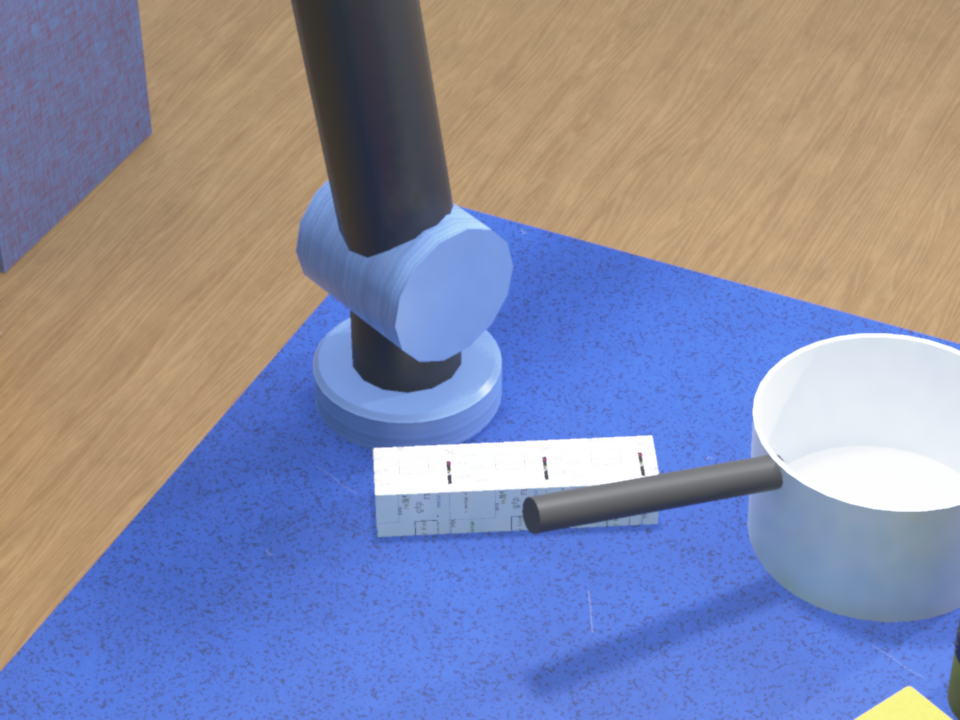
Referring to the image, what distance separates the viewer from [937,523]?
1.448 meters

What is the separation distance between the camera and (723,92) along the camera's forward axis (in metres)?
3.212

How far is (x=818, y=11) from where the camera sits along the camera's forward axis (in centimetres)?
337.2

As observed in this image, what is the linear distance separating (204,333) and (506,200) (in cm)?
44.1

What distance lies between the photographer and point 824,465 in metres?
1.608

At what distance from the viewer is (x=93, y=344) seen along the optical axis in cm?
280.1

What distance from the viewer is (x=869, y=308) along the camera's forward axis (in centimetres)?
284.6

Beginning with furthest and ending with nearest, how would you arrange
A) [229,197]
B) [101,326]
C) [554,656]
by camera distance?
1. [229,197]
2. [101,326]
3. [554,656]

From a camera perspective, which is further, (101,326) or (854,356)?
(101,326)

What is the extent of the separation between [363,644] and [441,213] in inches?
10.94

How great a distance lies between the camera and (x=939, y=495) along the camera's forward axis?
1584mm

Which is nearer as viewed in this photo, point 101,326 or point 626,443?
point 626,443

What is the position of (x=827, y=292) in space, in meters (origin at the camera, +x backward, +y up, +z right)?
(-2.871, 0.080, 0.411)

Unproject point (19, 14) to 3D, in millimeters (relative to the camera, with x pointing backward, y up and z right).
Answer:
(-2780, 396, -528)

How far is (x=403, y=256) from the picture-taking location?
153.4cm

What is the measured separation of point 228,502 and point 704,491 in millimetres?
330

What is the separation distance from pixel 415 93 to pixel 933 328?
4.803ft
